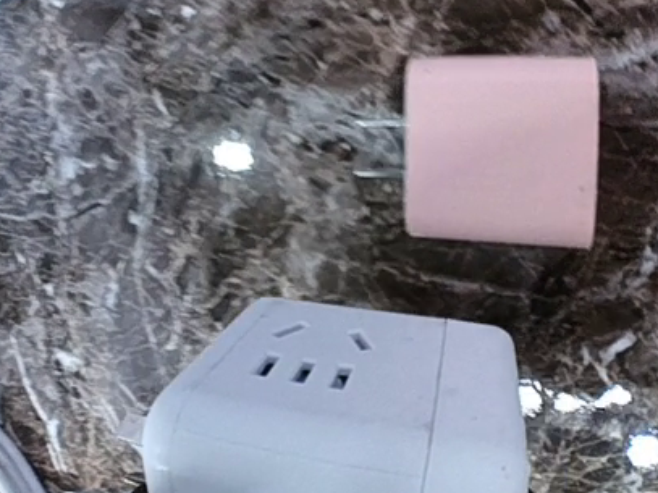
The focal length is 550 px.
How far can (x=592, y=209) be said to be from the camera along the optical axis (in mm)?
106

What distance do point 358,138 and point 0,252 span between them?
6.84 inches

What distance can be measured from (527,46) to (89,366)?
0.195 meters

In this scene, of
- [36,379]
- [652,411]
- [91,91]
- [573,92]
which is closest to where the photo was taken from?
[573,92]

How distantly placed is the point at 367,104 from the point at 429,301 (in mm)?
57

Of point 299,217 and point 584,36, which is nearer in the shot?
point 584,36

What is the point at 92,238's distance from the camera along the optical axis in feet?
0.638

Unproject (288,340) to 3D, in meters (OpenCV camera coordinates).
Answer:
(-0.007, 0.017, 0.099)

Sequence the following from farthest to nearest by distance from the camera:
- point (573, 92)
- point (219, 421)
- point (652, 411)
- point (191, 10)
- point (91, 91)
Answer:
point (91, 91)
point (191, 10)
point (652, 411)
point (573, 92)
point (219, 421)

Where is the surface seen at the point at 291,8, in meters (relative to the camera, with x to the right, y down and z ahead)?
(-0.011, -0.069, 0.151)

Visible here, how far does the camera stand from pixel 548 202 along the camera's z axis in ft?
0.360

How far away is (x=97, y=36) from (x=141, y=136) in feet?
0.143

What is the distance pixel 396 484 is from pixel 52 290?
0.609 ft

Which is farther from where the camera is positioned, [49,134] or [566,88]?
[49,134]

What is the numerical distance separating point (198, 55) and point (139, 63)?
25mm

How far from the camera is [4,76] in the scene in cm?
20.2

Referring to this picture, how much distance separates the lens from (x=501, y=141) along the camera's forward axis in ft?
0.364

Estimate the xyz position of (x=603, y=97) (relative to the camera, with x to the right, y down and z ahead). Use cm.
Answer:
(6.9, -3.7, 12.4)

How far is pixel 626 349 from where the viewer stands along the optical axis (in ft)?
0.435

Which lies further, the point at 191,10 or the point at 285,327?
the point at 191,10

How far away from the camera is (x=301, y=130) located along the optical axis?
0.156 meters

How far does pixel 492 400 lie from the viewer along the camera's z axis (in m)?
0.083

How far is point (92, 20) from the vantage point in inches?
7.03
